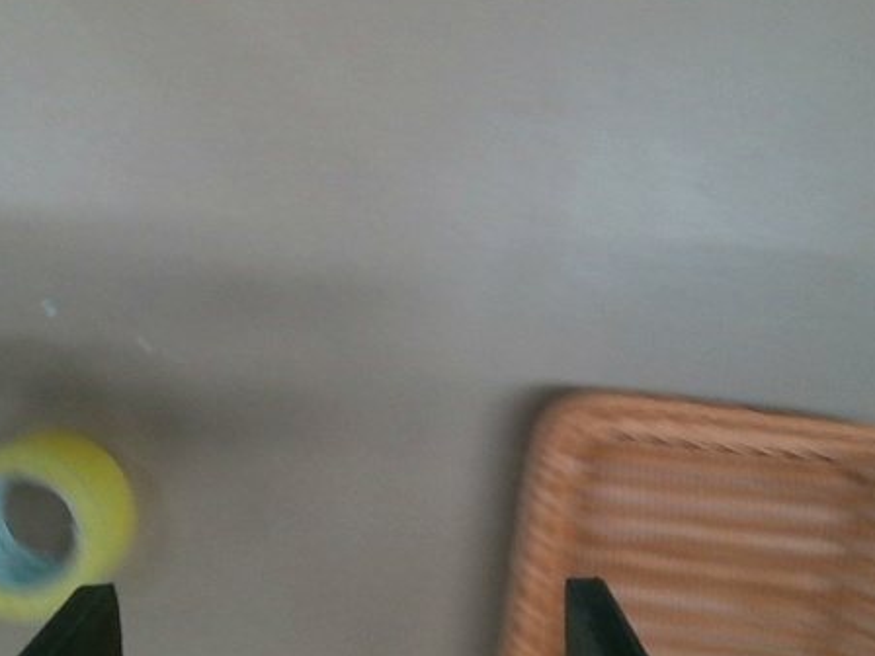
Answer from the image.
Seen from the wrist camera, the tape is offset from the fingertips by 22.5 cm to the left.
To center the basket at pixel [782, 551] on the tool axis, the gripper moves 26.2 cm to the right and 12.5 cm down.
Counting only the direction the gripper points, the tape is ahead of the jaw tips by 29.3 cm.
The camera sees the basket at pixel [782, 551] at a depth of 47.9 cm.
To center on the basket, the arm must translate right.
